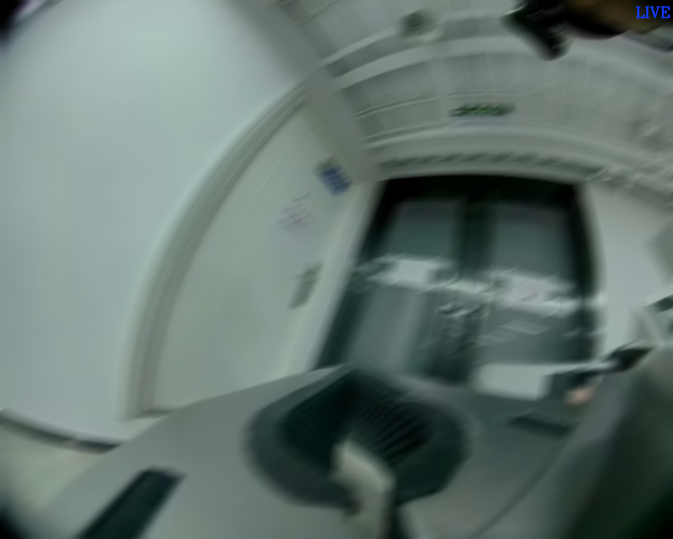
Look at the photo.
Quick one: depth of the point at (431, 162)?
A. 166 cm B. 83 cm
A
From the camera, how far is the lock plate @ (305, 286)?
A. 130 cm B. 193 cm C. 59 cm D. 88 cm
A
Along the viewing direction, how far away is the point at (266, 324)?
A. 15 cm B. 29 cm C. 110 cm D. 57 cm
C
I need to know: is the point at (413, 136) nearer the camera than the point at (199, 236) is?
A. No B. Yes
A
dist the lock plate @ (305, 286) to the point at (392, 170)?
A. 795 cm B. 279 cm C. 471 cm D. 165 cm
D
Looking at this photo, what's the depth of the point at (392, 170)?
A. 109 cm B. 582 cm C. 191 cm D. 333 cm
C
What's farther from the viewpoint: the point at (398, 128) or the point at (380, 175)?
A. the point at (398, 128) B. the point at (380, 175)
B
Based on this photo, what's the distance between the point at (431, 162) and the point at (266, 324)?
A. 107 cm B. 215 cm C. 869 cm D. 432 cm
B
